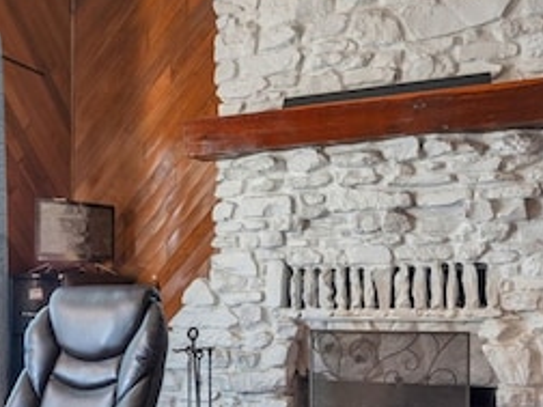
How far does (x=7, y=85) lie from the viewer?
4.38m

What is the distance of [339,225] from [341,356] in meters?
0.68

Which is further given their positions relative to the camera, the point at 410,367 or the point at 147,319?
the point at 410,367

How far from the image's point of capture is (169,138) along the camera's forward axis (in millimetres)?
4598

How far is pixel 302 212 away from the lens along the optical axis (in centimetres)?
392

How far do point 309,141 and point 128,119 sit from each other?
1437 mm

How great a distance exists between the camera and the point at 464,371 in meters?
3.60

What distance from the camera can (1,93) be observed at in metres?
4.06

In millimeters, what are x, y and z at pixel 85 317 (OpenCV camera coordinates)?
(-628, 386, 2481)

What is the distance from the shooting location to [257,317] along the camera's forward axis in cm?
395

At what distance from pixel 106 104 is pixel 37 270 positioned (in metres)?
1.22

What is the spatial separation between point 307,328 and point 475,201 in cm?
107

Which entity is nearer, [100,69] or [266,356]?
[266,356]

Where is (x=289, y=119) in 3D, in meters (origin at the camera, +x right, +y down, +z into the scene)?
(0.09, -0.40, 3.81)

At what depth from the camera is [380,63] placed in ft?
12.7

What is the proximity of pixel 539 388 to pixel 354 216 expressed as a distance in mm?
1191

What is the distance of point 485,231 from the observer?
3570 millimetres

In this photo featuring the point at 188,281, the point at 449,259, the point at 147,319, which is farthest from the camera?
the point at 188,281

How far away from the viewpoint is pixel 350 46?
12.9 feet

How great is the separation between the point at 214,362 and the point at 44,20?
235 centimetres

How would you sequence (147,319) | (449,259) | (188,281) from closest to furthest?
(147,319) → (449,259) → (188,281)

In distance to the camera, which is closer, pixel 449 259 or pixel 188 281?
pixel 449 259

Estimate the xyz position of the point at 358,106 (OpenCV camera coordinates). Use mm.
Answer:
(413, -450, 3706)
